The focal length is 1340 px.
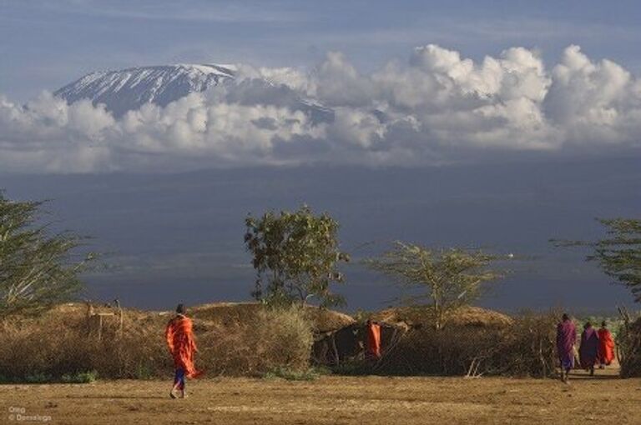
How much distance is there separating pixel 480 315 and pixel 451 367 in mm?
6956

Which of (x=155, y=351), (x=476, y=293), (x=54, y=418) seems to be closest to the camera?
(x=54, y=418)

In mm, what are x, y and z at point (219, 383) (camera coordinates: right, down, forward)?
(-2344, 3998, 31281)

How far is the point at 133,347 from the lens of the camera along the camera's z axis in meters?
32.9

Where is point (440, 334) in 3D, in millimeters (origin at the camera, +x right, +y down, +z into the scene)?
(3244, 3311, 36344)

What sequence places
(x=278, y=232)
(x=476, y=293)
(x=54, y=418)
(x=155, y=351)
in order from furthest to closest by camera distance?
(x=278, y=232), (x=476, y=293), (x=155, y=351), (x=54, y=418)

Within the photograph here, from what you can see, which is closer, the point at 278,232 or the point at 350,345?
the point at 350,345

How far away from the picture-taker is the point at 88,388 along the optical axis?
1164 inches

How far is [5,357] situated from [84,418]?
11.3 metres

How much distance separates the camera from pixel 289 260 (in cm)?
4900

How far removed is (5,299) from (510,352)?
48.2 feet

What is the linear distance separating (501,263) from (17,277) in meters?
15.9

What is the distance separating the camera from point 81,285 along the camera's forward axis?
4069 centimetres

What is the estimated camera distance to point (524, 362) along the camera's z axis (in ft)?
115

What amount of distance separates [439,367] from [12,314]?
489 inches

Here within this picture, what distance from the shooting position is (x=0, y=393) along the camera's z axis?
93.4 ft

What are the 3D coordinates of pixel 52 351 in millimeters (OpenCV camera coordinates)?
(-6572, 3414, 32969)

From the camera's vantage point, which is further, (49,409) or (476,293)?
(476,293)

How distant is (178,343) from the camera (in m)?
26.0

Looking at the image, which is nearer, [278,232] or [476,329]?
[476,329]

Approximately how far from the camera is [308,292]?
49.6 meters

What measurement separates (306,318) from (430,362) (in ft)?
15.5

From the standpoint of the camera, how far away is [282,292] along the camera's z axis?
49406mm
